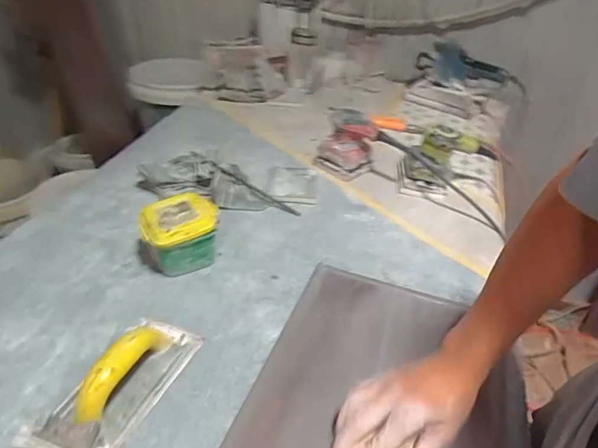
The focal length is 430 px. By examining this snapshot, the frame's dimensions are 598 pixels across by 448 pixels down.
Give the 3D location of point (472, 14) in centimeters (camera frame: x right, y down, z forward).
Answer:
(52.4, -62.6, 129.7)

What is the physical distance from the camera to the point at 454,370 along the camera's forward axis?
0.424 meters

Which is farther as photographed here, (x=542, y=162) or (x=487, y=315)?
(x=542, y=162)

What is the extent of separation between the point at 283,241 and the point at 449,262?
30.0 centimetres

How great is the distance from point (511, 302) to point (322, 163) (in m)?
0.626

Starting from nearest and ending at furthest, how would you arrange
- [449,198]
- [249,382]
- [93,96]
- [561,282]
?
1. [561,282]
2. [249,382]
3. [449,198]
4. [93,96]

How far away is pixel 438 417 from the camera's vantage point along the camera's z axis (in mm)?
414

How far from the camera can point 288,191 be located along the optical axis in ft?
2.885

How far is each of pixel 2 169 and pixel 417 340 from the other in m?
1.749

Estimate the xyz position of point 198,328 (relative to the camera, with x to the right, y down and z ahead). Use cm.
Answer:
(-13.4, 14.4, 60.1)

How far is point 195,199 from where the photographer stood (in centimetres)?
69.8

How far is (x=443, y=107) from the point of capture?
1268 millimetres

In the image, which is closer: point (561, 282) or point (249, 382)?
point (561, 282)

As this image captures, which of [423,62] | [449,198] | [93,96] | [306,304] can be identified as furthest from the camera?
[93,96]

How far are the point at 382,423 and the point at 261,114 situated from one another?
37.37 inches

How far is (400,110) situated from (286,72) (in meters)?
0.373

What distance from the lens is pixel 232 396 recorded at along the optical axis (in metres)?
0.521

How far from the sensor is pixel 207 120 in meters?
1.170

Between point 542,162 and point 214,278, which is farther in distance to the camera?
point 542,162

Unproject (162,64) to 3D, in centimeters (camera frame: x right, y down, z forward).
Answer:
(-48.9, -57.8, 170.2)

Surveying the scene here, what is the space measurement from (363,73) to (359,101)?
0.174m

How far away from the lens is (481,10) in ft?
4.121

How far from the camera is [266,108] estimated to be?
1.240 meters
